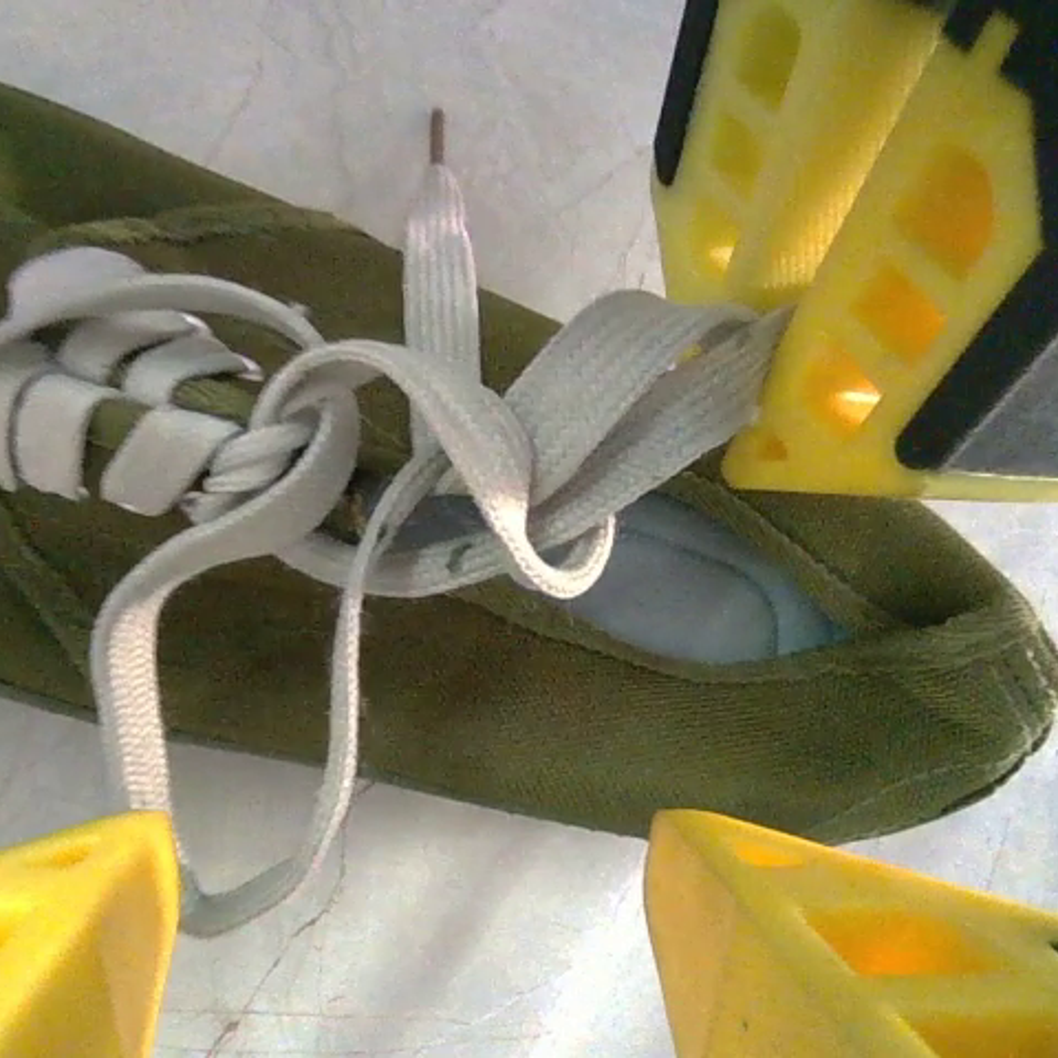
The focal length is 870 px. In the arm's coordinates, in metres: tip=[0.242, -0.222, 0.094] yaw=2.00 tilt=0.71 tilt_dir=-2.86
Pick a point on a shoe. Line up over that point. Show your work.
Shoe: pixel (812, 666)
Where the gripper would land: (360, 809)
Offset right in the image ≈ 0.071 m
Offset up in the image ≈ 0.023 m
Image right, in the arm's axes = (cos(yaw), sin(yaw)) = (cos(2.00), sin(2.00)) = (-0.416, 0.909)
Image up, in the arm's axes = (-sin(yaw), cos(yaw)) = (-0.909, -0.416)
Move = offset right × image right + offset up × image up = 0.071 × (-0.416, 0.909) + 0.023 × (-0.909, -0.416) = (-0.050, 0.055) m
Target = tip + move = (0.242, -0.222) + (-0.050, 0.055) = (0.192, -0.167) m
Length of the move = √((-0.050)² + 0.055²) = 0.074 m
Lined up already (within 0.02 m)? 0.074 ≥ 0.02, so no
